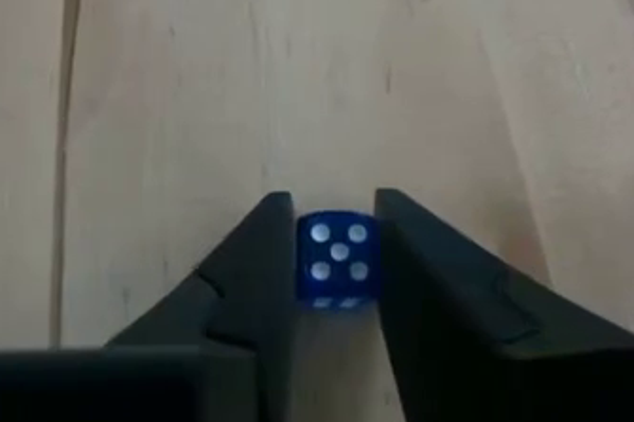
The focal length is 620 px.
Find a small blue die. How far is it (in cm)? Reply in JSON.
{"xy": [337, 231], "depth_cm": 9.9}
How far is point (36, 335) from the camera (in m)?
0.104
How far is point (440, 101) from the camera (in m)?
0.123
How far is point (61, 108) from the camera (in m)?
0.121
